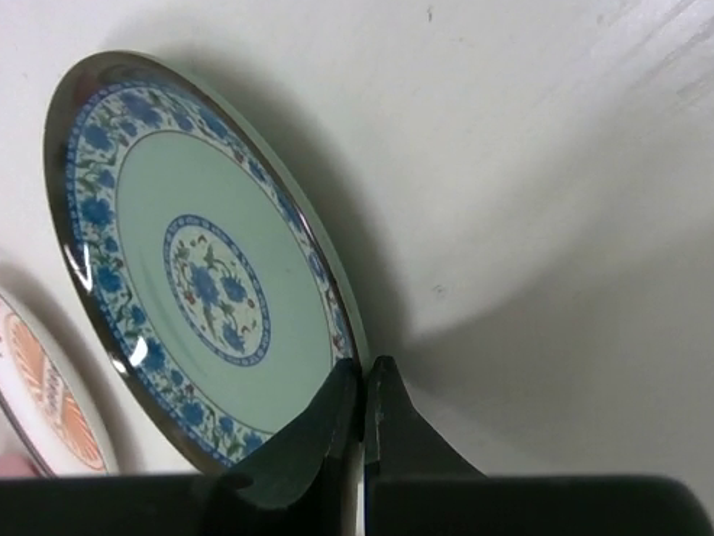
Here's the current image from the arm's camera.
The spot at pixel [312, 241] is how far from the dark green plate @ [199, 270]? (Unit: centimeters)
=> 7.1 cm
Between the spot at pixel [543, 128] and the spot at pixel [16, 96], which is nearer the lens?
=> the spot at pixel [543, 128]
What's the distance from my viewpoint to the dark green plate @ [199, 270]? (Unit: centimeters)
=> 19.1 cm
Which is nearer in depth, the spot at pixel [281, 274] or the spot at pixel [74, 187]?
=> the spot at pixel [281, 274]
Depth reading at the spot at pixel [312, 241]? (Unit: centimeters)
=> 13.5 cm
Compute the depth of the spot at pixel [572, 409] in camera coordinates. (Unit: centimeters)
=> 12.0 cm
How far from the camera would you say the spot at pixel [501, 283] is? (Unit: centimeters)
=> 12.1 cm
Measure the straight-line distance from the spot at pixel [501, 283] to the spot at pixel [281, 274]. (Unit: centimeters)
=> 6.6 cm
